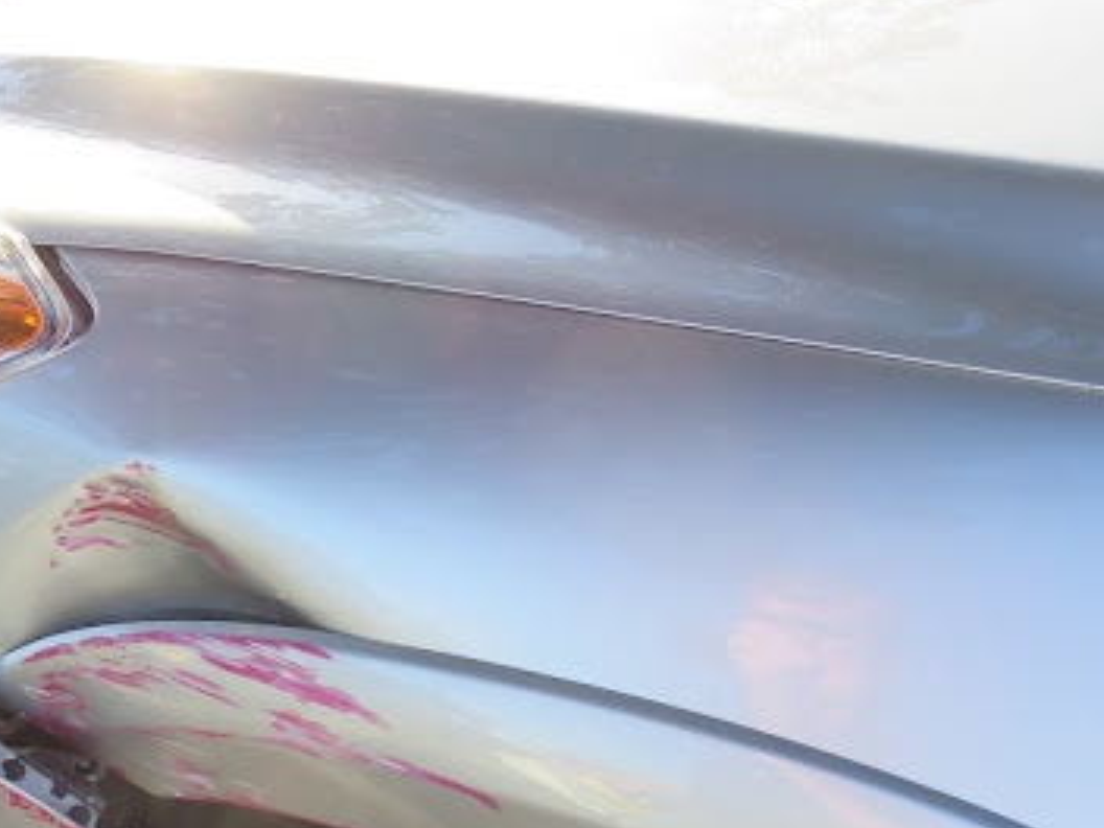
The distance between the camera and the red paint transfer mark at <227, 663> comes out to 1.35 metres.
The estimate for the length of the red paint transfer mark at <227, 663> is 0.29 metres.
